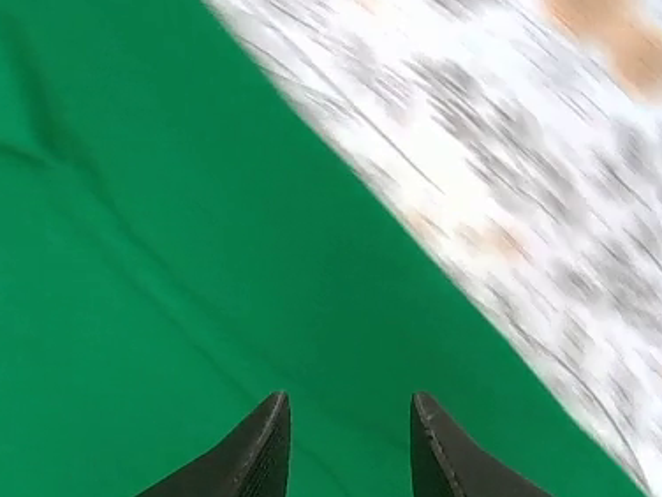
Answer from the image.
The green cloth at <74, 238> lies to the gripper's left.
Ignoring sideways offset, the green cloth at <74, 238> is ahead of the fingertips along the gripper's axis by 16.7 centimeters.
